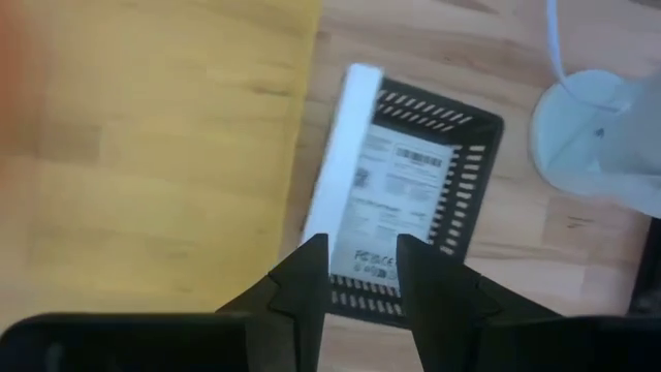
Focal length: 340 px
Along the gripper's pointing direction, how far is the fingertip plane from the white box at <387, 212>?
13.6 centimetres.
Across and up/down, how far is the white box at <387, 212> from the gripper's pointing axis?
3.1 centimetres right, 5.1 centimetres down.
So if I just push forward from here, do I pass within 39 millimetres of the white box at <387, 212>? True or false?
False.
